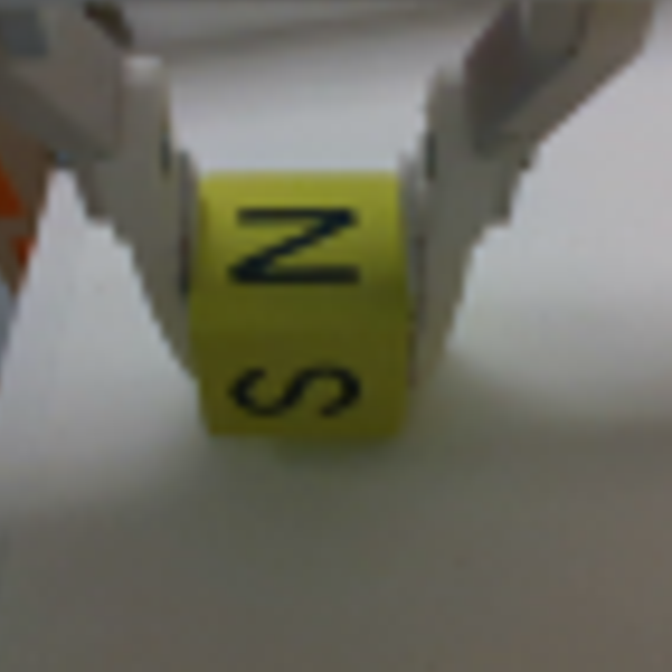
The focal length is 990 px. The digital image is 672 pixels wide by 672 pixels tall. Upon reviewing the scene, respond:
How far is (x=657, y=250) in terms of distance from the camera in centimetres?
21.4

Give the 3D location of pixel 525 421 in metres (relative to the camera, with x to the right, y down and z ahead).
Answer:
(0.037, 0.017, 0.193)

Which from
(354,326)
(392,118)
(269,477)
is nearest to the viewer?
(354,326)

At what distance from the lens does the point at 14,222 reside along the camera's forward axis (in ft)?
1.050

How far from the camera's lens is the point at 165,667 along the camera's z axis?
17.4 cm

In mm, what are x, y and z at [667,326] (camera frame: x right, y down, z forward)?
(66, -2, 201)

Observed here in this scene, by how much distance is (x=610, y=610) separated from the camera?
0.168m

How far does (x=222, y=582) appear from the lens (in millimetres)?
182

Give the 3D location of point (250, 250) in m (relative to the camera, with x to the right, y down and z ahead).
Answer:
(-0.015, -0.015, 0.171)

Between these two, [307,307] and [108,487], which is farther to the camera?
[108,487]

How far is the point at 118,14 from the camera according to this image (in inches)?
11.10

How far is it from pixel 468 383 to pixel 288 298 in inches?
2.03

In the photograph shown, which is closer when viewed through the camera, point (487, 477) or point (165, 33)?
point (487, 477)

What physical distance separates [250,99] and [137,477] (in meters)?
0.120

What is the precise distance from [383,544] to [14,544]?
71 millimetres

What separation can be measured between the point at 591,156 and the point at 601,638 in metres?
0.117

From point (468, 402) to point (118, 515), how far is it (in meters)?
0.072

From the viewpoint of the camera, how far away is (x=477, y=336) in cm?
20.8

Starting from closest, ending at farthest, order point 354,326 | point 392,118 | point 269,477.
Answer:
point 354,326
point 269,477
point 392,118

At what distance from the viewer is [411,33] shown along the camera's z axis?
0.915ft

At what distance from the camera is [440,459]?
0.191 meters

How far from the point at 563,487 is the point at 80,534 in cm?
9.2
